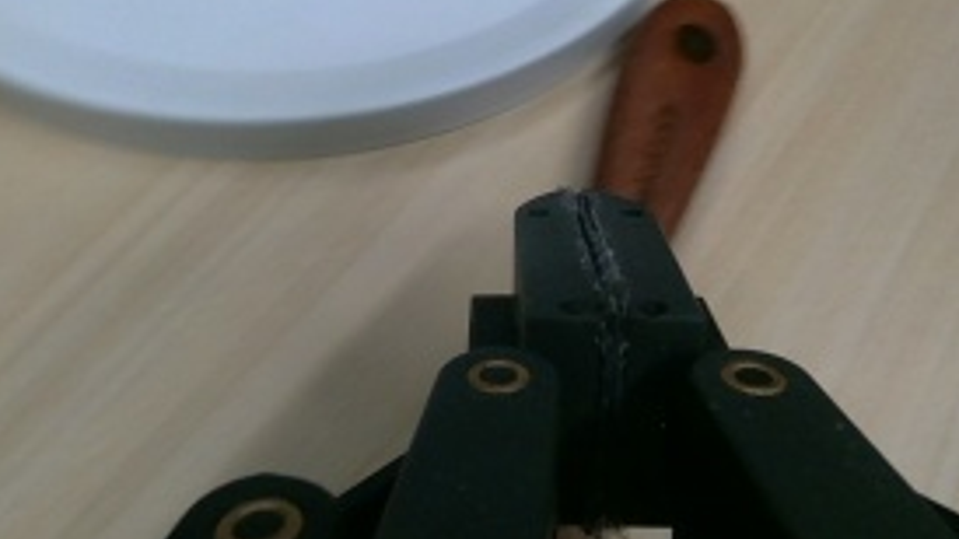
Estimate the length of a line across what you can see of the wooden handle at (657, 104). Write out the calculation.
Real size ≈ 2.1 cm
Edges: (617, 91), (720, 125)
Apparent size = √((720 - 617)² + (125 - 91)²) = 108 px
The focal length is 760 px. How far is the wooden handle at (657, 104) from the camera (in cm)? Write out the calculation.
Distance = focal length × real size / apparent size = 760 × 2.1 / 108 = 14.8 cm
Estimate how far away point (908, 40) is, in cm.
17.7
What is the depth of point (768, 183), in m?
0.156
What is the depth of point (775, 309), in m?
0.144
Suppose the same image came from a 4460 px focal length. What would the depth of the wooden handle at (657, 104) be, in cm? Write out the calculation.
Distance = focal length × real size / apparent size = 4460 × 2.1 / 108 = 86.7 cm
